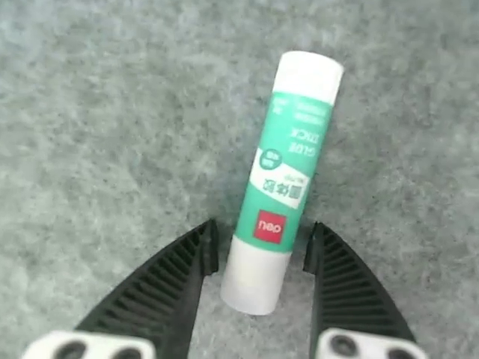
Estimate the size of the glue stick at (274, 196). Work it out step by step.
Actual span ≈ 8.7 cm
Opposite edges: (241, 312), (315, 54)
Span in pixels = √((315 - 241)² + (312 - 54)²) = 268 px
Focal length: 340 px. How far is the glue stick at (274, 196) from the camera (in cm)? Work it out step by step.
Depth = focal length · actual span / span in pixels = 340 · 8.7 / 268 = 11.0 cm
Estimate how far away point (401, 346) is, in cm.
7.3
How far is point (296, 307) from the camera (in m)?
0.13
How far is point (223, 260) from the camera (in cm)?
12.4
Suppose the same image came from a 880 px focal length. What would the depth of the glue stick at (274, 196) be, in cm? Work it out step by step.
Depth = focal length · actual span / span in pixels = 880 · 8.7 / 268 = 28.6 cm
